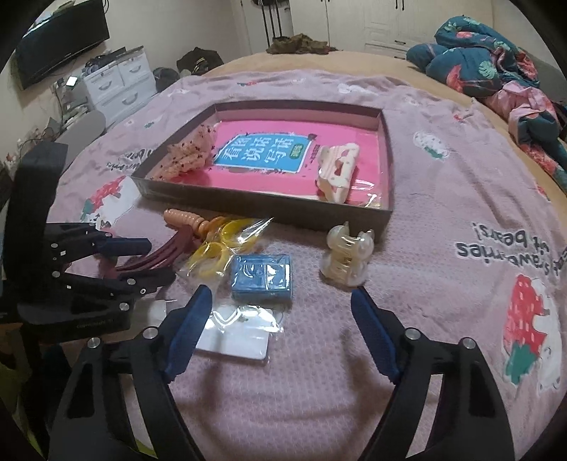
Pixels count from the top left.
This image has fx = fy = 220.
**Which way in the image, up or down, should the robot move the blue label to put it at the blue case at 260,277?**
Down.

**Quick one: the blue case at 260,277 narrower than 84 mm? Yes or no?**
Yes.

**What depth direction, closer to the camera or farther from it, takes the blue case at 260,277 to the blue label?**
Farther.

